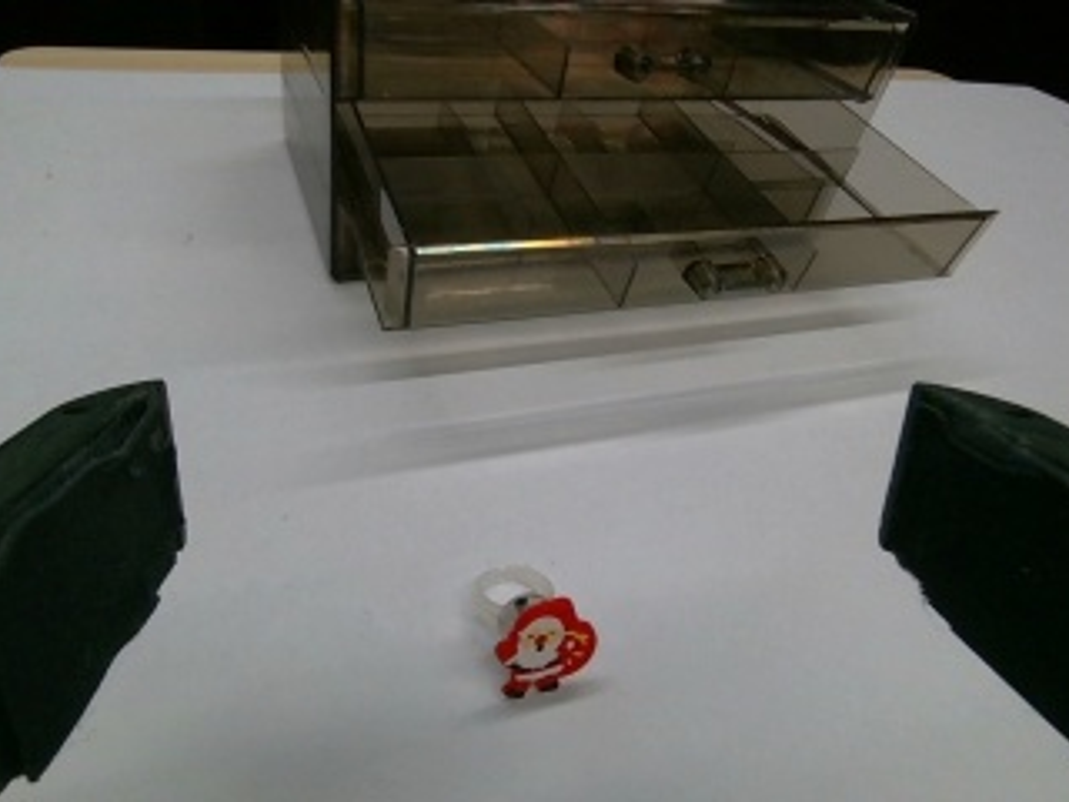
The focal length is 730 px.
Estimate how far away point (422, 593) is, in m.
0.188
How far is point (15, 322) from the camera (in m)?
0.241
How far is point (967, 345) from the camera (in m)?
0.312
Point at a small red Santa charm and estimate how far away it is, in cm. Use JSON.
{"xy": [546, 646], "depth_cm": 16.5}
